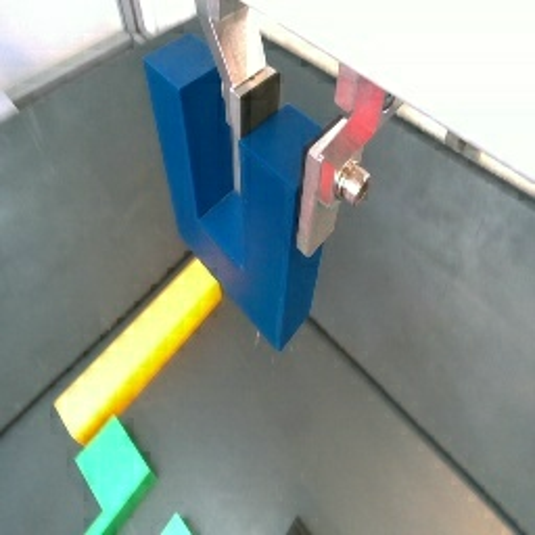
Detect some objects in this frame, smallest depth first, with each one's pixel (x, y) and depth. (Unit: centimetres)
- green block: [111, 464], 31.4 cm
- yellow bar: [141, 352], 36.1 cm

